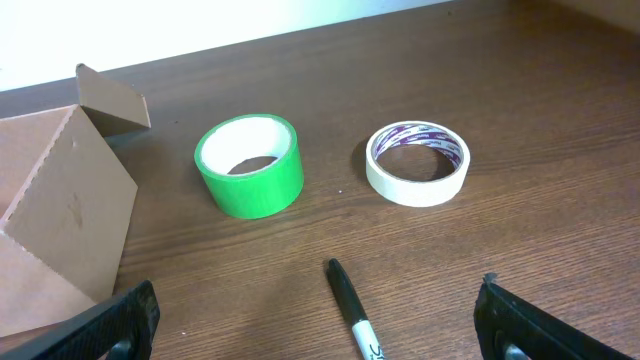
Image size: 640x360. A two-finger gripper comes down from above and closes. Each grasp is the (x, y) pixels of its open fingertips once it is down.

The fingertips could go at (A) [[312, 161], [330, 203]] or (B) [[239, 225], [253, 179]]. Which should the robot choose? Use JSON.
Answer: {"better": "B", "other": "finger_hits_object"}

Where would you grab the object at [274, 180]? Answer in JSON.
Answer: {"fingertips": [[216, 209], [310, 165]]}

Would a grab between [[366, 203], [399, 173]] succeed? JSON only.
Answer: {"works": true}

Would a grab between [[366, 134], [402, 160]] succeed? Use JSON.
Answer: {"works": true}

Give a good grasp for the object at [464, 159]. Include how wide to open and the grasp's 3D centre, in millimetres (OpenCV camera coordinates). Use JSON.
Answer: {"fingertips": [[356, 158], [387, 163]], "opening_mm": 30, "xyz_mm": [53, -17, 314]}

